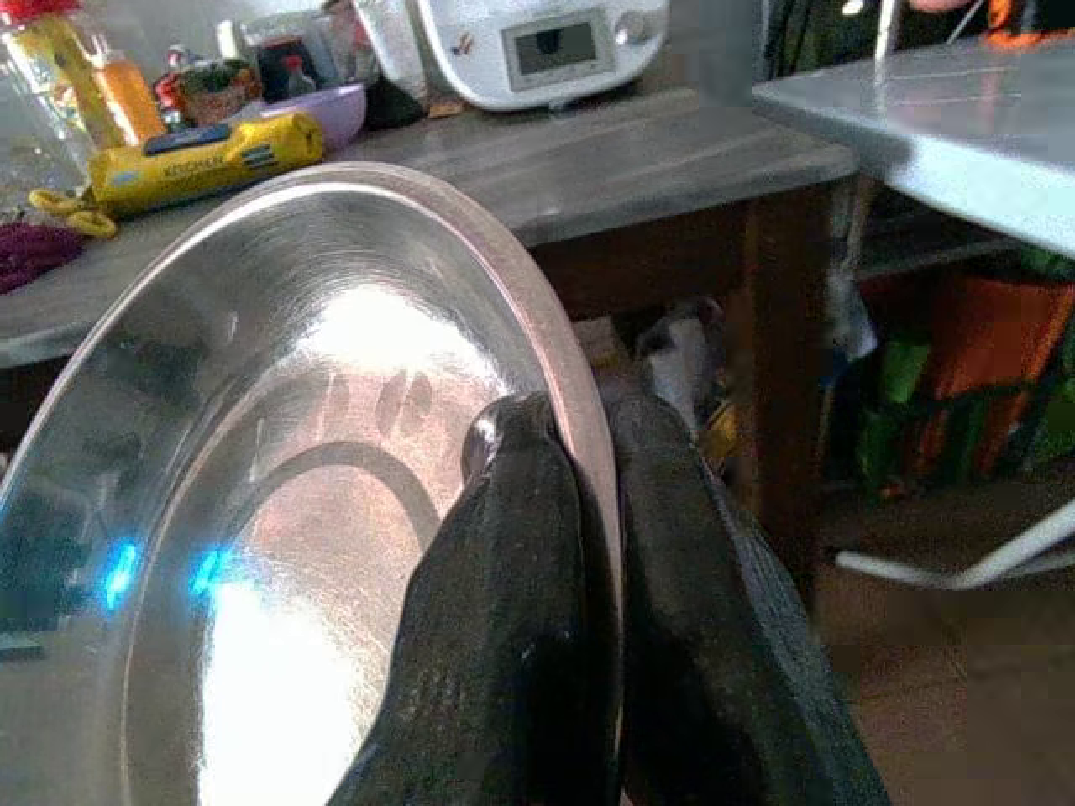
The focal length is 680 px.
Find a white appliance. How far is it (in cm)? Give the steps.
Position in the image: (509, 54)
Opposite edges: (435, 55), (655, 55)
Size in the image = 655 - 435 = 220 px
Actual size ~ 25.3 cm
Distance from the camera = focal length * actual size / size in the image = 680 * 25.3 / 220 = 78.2 cm
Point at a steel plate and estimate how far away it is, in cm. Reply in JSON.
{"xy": [229, 487], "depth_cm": 16.8}
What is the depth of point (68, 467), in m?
0.161
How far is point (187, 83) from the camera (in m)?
0.875
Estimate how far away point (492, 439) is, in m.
0.085
